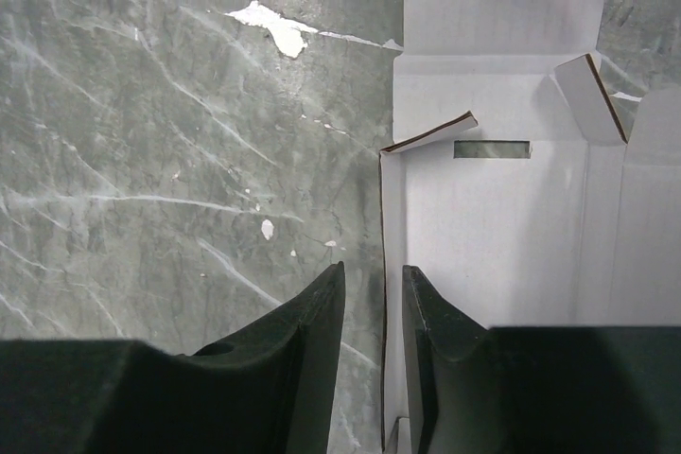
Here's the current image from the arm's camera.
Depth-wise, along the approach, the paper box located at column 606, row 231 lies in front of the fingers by 0.9 in.
